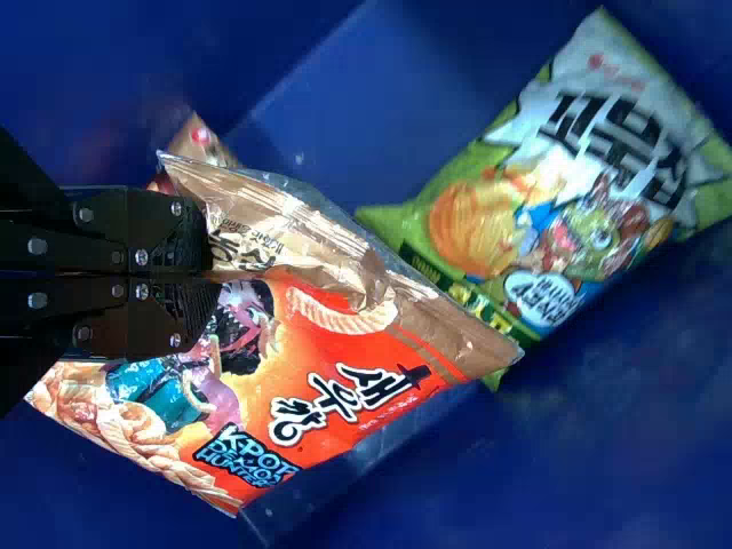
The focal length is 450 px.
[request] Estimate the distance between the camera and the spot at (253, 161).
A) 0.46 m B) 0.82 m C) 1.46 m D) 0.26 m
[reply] D) 0.26 m
